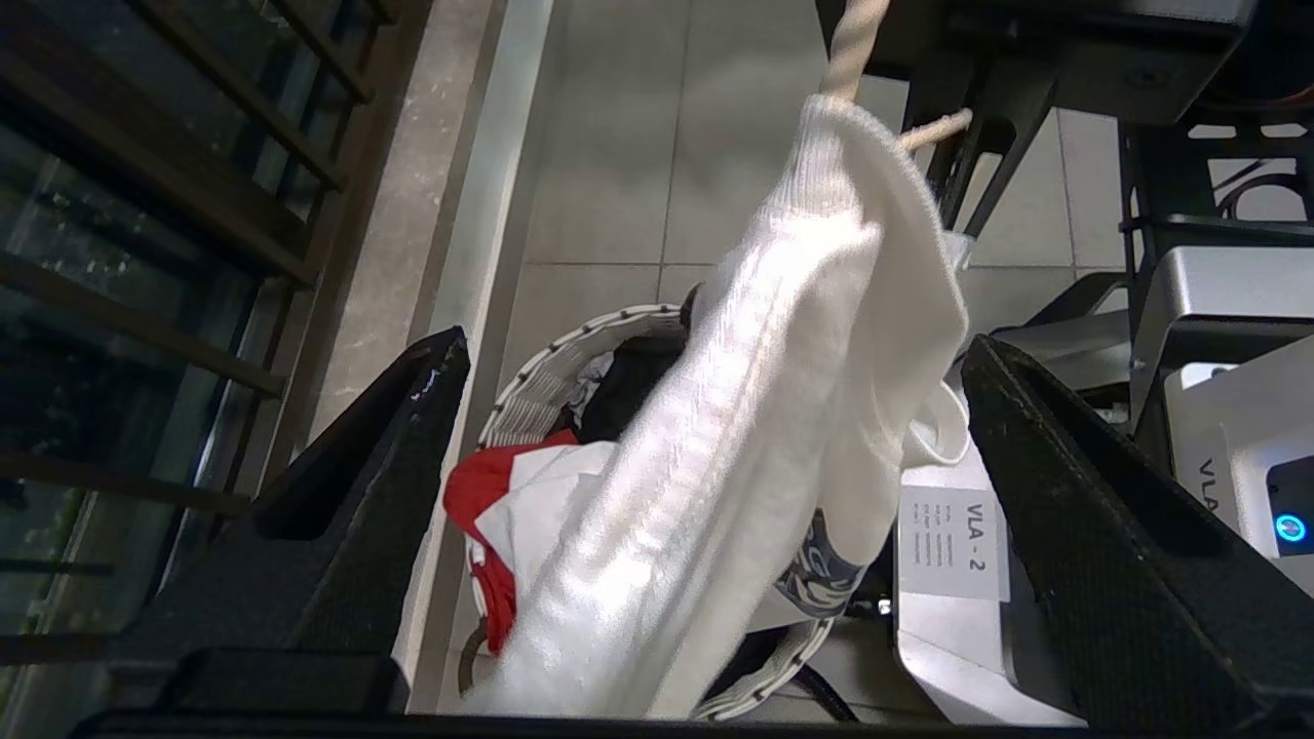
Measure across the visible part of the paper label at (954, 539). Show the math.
Real size ~ 9.7 cm
Opposite edges: (951, 595), (957, 488)
Apparent size = sqrt((957 - 951)**2 + (595 - 488)**2) = 107 px
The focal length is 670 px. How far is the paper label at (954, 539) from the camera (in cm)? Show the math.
Distance = focal length * real size / apparent size = 670 * 9.7 / 107 = 60.7 cm
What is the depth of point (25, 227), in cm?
50.5
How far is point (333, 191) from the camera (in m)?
0.774
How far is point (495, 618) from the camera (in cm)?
57.1
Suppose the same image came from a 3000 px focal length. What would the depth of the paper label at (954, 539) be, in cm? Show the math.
Distance = focal length * real size / apparent size = 3000 * 9.7 / 107 = 272.0 cm
